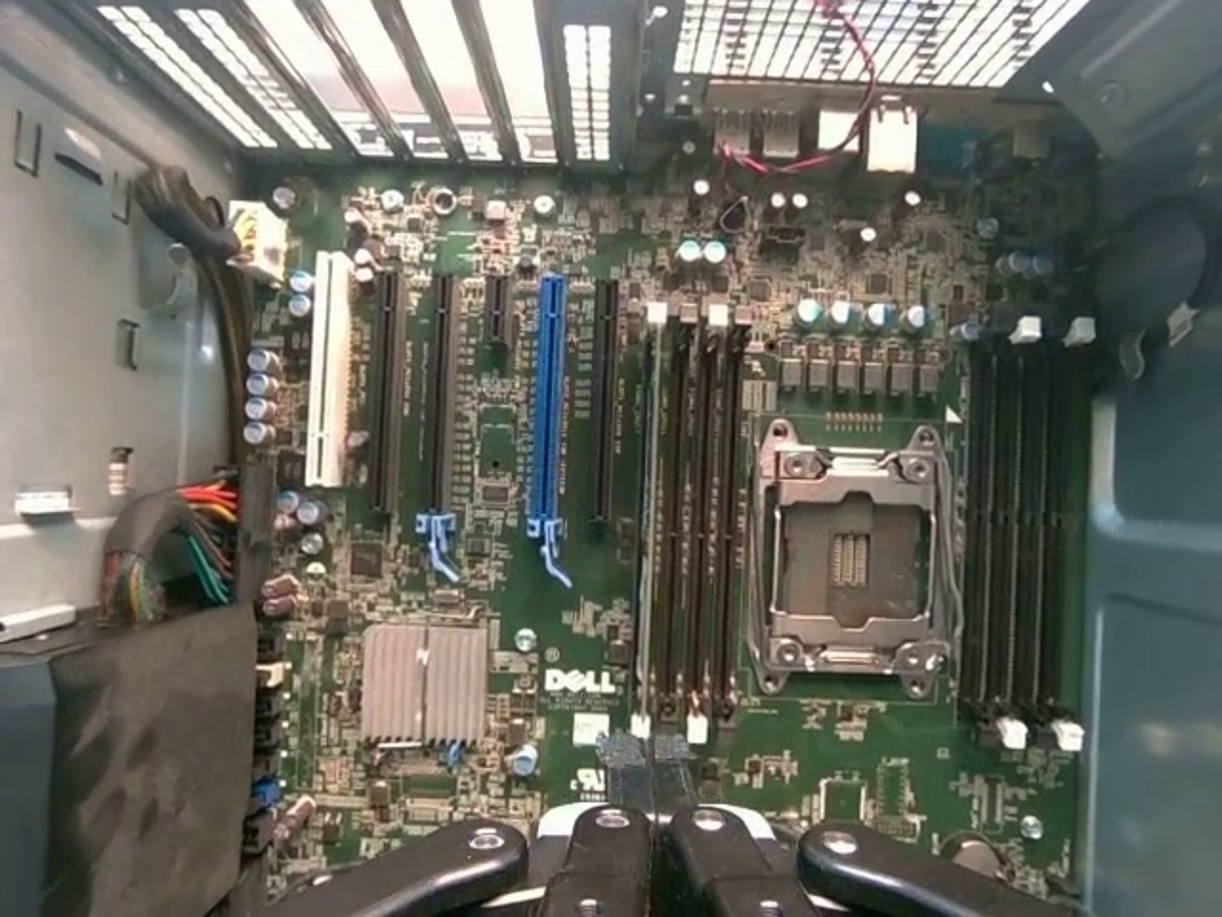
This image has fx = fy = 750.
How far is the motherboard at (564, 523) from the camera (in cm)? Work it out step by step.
True size ≈ 30.4 cm
Edges: (278, 521), (1082, 529)
Size in pixels = √((1082 - 278)² + (529 - 521)²) = 804 px
Depth = focal length · true size / size in pixels = 750 · 30.4 / 804 = 28.4 cm
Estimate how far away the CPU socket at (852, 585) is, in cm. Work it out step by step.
True size ≈ 8.4 cm
Edges: (850, 673), (856, 450)
Size in pixels = √((856 - 850)² + (673 - 450)²) = 223 px
Depth = focal length · true size / size in pixels = 750 · 8.4 / 223 = 28.3 cm
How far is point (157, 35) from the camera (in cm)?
20.5
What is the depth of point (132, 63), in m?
0.218
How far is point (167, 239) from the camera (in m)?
0.246
